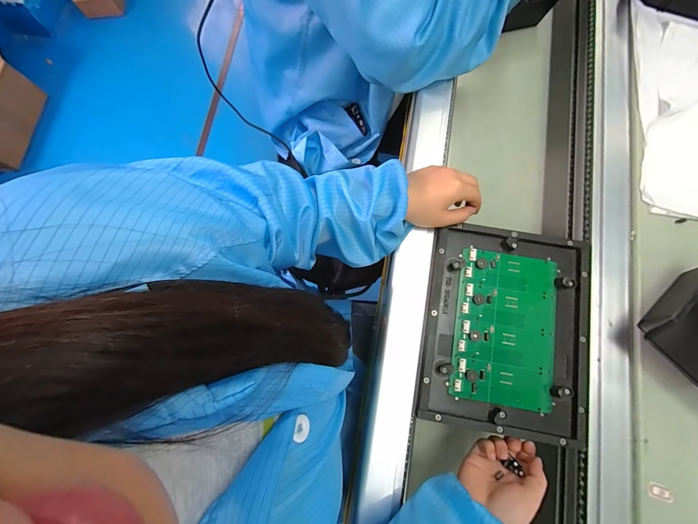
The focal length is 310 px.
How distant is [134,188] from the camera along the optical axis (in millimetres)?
189

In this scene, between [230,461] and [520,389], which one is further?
[520,389]

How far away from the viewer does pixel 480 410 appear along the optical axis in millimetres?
366

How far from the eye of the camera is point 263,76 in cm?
63.4

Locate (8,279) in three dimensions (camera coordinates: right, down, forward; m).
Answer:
(-0.152, 0.008, 0.137)

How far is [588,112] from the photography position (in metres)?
0.45

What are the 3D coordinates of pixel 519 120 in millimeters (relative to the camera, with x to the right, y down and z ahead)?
(319, -264, 576)

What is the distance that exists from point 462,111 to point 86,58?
1.95 meters

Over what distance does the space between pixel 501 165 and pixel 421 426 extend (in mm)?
459

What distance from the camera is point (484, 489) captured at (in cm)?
33.8

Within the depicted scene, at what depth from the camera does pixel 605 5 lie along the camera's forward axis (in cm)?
47.6

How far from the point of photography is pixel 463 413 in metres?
0.36

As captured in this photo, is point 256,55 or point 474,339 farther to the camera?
point 256,55

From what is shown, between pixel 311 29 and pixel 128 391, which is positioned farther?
pixel 311 29

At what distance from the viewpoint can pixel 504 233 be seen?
15.78 inches

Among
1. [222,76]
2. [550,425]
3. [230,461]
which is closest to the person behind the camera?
[230,461]

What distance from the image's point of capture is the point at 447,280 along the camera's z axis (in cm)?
40.0

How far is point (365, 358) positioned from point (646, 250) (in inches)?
16.57

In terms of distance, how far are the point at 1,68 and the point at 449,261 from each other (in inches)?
72.55

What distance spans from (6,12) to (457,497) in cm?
223.2

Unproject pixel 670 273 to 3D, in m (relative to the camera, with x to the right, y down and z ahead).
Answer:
(0.401, 0.015, 0.384)

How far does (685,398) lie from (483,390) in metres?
0.23

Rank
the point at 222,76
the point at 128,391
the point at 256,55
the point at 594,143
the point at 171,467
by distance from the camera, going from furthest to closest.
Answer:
the point at 222,76 → the point at 256,55 → the point at 594,143 → the point at 171,467 → the point at 128,391
